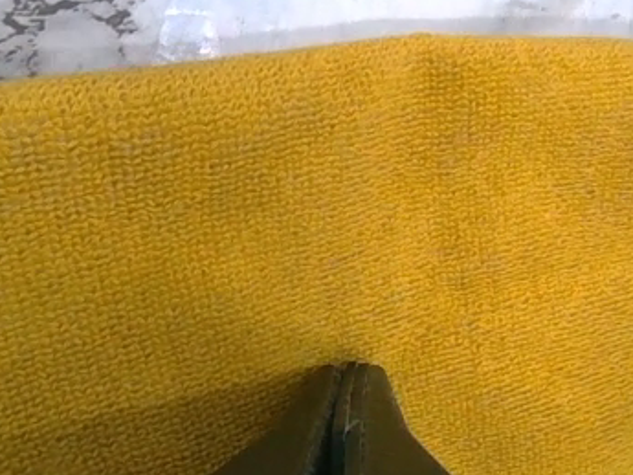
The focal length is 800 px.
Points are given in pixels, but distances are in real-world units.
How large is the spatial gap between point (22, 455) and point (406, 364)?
0.223ft

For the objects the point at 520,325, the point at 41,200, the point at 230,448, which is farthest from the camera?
the point at 520,325

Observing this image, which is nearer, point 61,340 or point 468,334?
point 61,340

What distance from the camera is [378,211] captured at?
0.139 metres

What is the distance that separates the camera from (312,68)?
5.06 inches

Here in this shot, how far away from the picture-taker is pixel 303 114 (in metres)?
0.128

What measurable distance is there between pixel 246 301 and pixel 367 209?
0.026 m

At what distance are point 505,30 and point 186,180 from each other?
3.14 inches

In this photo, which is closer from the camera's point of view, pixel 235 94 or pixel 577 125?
pixel 235 94

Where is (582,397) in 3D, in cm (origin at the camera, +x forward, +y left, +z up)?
(16.5, -5.7, -3.4)

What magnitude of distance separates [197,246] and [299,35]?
43 millimetres

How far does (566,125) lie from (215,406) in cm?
8.3

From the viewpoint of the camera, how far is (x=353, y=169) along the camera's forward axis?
134 mm

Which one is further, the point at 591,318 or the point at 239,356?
the point at 591,318

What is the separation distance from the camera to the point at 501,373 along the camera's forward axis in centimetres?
15.7

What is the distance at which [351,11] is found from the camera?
0.146 meters

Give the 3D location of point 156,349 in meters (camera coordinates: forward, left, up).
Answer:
(0.126, 0.025, -0.018)

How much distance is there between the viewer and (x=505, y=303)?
15.5cm

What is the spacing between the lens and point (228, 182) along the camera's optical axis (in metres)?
0.125

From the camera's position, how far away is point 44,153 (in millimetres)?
112

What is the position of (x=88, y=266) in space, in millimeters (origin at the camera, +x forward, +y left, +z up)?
(118, 33, -4)

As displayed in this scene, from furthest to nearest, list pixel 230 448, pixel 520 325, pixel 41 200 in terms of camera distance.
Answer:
1. pixel 520 325
2. pixel 230 448
3. pixel 41 200
